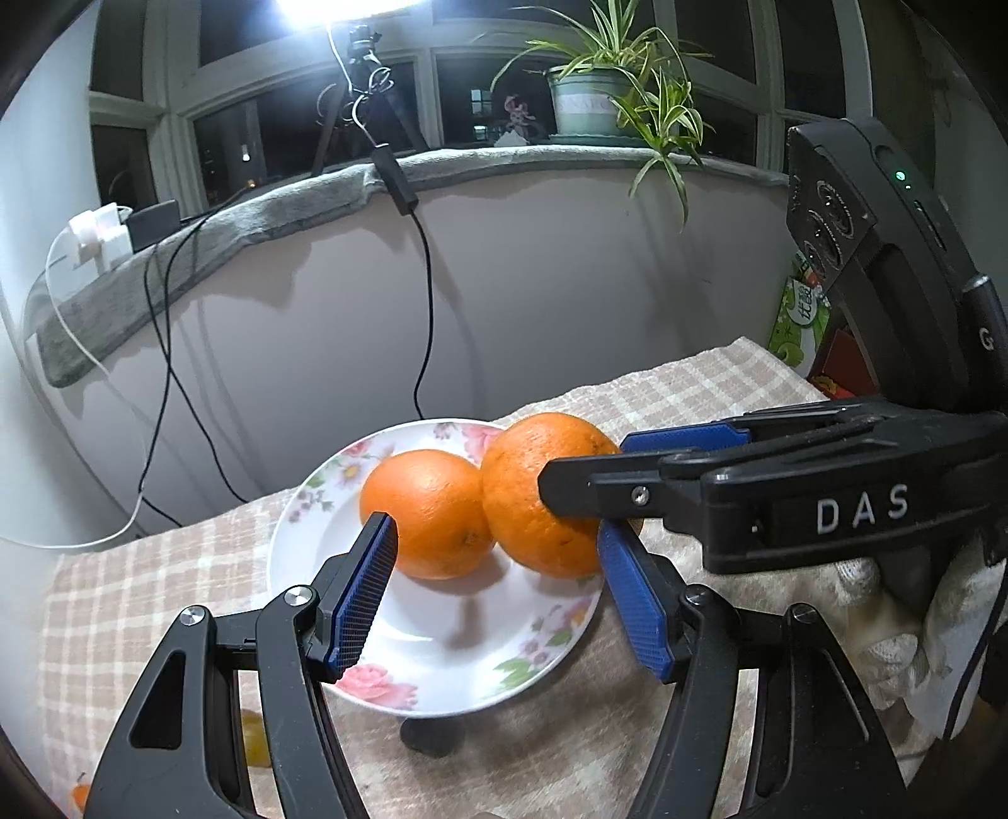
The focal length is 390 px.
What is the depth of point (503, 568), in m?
0.196
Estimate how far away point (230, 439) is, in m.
0.367
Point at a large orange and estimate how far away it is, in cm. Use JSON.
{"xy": [432, 490], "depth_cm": 15.7}
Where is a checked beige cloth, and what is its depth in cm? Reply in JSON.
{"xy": [607, 717], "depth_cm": 13.4}
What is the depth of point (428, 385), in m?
0.437
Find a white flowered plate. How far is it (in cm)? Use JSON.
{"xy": [449, 646], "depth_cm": 16.4}
